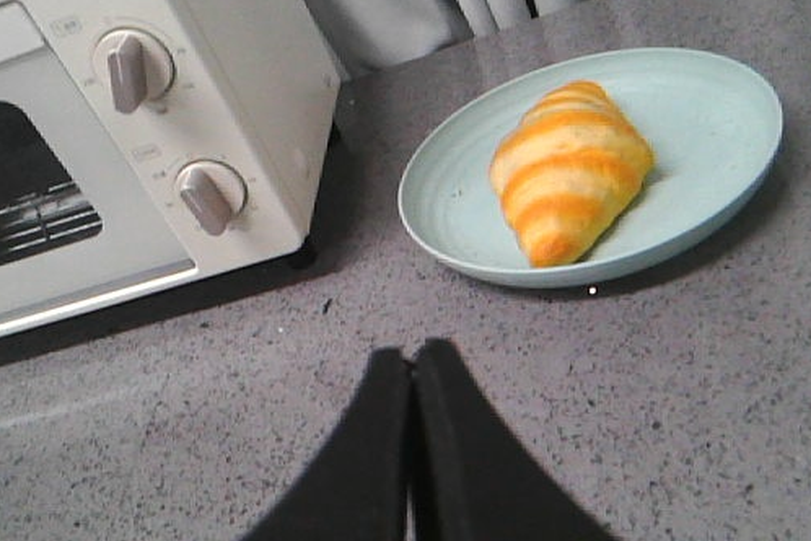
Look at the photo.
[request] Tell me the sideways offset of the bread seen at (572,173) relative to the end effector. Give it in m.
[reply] 0.077 right
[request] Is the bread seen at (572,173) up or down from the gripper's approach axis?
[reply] down
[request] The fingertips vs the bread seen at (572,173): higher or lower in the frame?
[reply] Lower
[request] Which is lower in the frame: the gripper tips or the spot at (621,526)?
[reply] The spot at (621,526)
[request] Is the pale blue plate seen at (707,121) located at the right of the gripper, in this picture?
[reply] Yes
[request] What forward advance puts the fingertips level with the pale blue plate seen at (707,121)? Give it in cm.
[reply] 31.5
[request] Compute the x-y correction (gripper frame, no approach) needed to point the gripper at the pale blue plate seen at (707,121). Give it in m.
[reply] 0.160 right, then 0.047 down
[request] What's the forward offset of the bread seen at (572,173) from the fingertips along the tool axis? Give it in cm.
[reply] 25.8
